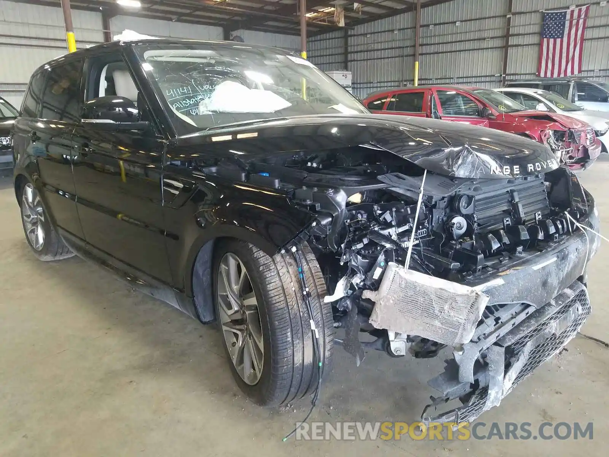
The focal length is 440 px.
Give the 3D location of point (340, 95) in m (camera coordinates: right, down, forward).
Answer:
(0.25, -0.91, 3.04)

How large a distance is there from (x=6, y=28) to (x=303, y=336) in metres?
16.5

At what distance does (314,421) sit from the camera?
1.98m

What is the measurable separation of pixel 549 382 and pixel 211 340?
1.82 m

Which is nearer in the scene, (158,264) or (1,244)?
(158,264)

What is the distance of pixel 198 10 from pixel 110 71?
15938 mm

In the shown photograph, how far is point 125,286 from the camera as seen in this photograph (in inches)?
135

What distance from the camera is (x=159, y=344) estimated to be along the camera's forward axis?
262 centimetres

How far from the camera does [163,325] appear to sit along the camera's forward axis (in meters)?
2.85

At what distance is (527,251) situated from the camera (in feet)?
6.43

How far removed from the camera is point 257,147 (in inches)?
72.2

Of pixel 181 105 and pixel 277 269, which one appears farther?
pixel 181 105

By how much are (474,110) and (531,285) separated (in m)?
7.11

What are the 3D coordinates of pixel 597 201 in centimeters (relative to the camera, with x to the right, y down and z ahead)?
(407, -38, 618)

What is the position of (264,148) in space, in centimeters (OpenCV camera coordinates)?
(-16, -33, 182)

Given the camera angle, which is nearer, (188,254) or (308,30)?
(188,254)

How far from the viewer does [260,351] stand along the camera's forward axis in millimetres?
1934

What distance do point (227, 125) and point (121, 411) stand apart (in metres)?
1.43

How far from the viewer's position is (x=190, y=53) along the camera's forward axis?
98.3 inches

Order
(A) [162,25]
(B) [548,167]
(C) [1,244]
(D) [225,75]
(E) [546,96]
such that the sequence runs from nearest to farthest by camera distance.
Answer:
(B) [548,167]
(D) [225,75]
(C) [1,244]
(E) [546,96]
(A) [162,25]

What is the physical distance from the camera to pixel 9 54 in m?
14.0

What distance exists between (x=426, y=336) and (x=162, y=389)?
1354mm

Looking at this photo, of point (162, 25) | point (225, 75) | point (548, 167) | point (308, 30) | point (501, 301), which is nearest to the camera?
point (501, 301)
